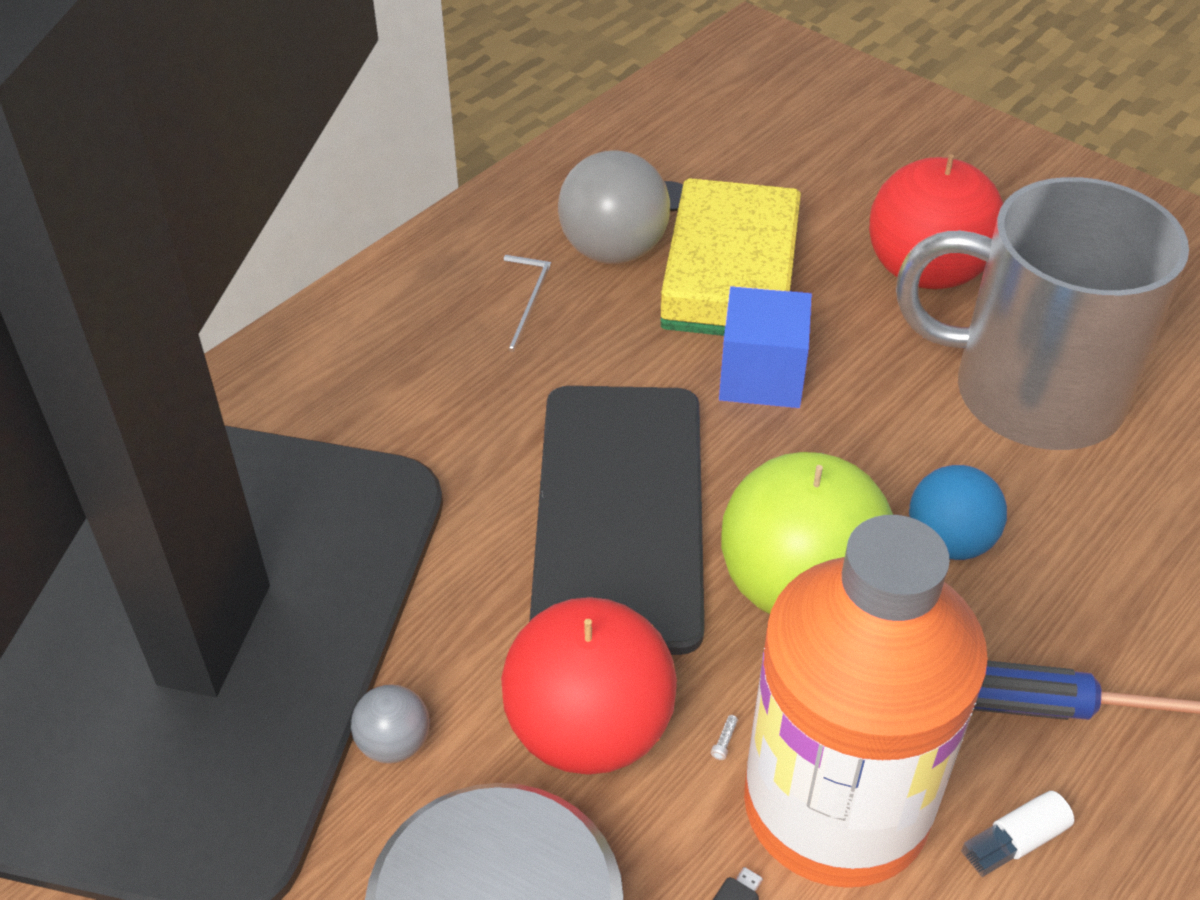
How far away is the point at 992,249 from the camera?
0.615 metres

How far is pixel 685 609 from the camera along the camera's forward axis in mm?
576

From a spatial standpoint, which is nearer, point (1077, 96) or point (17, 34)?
point (17, 34)

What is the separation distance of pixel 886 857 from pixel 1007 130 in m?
0.477

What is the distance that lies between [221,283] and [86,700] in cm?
16.8

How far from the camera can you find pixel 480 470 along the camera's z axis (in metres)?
0.639

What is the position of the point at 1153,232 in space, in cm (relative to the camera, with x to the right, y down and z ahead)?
(24.2, -9.5, 62.3)

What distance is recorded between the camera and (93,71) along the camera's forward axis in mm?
389

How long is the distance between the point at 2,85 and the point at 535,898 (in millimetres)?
291

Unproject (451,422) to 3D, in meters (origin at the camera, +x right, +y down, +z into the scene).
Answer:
(-0.069, -0.013, 0.659)

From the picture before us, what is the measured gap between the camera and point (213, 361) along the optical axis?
2.253 feet

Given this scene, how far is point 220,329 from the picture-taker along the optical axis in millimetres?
1130

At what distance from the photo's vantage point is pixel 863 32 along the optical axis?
96.04 inches

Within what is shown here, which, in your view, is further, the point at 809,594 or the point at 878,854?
the point at 878,854

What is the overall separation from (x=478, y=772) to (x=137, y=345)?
0.206 m

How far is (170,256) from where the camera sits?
0.451 meters

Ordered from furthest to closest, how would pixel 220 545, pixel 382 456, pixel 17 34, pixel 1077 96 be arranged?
pixel 1077 96 → pixel 382 456 → pixel 220 545 → pixel 17 34
